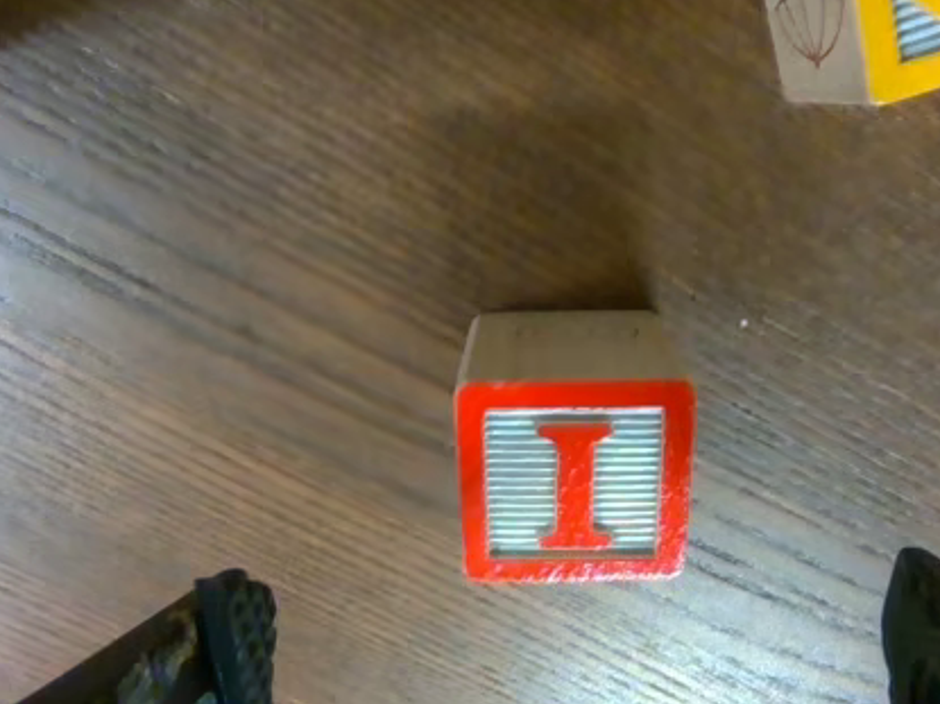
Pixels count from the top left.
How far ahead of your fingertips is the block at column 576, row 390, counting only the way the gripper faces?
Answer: 0.009 metres
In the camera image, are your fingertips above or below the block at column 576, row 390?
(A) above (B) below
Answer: (B)
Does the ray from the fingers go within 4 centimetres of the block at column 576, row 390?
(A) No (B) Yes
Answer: (B)
